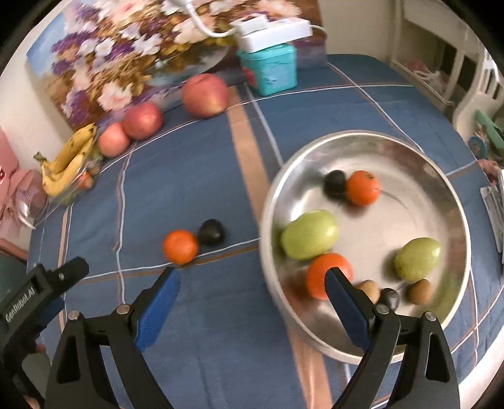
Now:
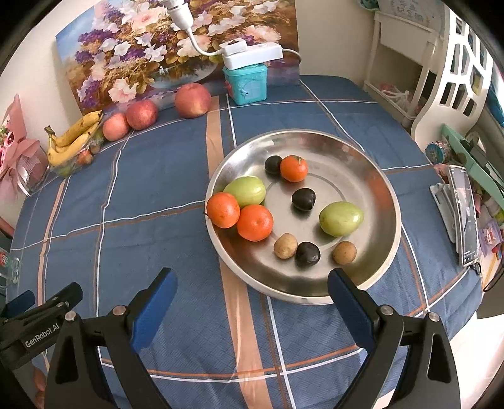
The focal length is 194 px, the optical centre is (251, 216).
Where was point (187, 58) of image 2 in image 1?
[188, 44]
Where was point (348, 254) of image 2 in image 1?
[426, 295]
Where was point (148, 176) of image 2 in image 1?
[165, 206]
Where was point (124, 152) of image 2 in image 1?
[130, 172]
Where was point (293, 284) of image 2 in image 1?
hidden
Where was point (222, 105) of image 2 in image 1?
[243, 98]
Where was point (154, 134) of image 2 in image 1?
[162, 144]
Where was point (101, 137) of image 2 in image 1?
[98, 155]
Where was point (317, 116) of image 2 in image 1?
[362, 107]
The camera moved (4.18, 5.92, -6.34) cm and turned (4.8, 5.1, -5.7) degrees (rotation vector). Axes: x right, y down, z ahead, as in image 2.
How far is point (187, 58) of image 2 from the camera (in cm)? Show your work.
Match in image 1: (188, 44)
Lens distortion: too large to triangulate
Depth by eye ≈ 30.7 cm
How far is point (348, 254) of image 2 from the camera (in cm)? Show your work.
Match in image 1: (426, 295)
Lens distortion: too large to triangulate
Depth by eye ≈ 18.1 cm
